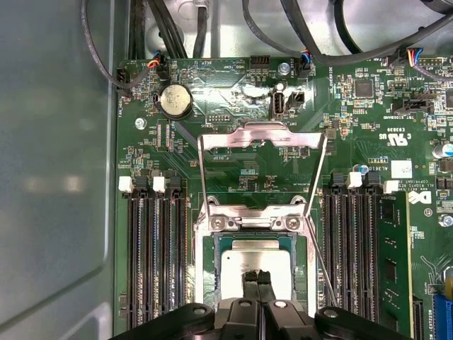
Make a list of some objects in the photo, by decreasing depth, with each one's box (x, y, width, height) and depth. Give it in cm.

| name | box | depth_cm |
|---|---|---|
| black cable | [193, 7, 14, 51] | 20.1 |
| black cable | [154, 0, 34, 59] | 19.9 |
| black cable | [148, 0, 31, 58] | 19.7 |
| black cable | [333, 0, 29, 54] | 18.8 |
| square black chip | [355, 79, 19, 19] | 18.1 |
| cylindrical capacitor | [158, 84, 35, 36] | 18.0 |
| square black chip | [445, 89, 8, 20] | 17.9 |
| black memory slot | [175, 198, 12, 109] | 17.9 |
| black memory slot | [127, 199, 13, 130] | 17.8 |
| black memory slot | [143, 199, 13, 123] | 17.7 |
| black memory slot | [323, 195, 10, 110] | 17.6 |
| black memory slot | [339, 195, 11, 115] | 17.4 |
| metal CPU socket bracket | [194, 122, 133, 194] | 17.3 |
| black cable | [80, 0, 69, 89] | 17.2 |
| cylindrical capacitor | [432, 143, 21, 16] | 17.0 |
| black cable | [413, 65, 40, 17] | 16.6 |
| green motherboard | [114, 56, 339, 283] | 16.1 |
| black cable | [280, 0, 173, 66] | 15.5 |
| black cable | [242, 0, 59, 57] | 13.7 |

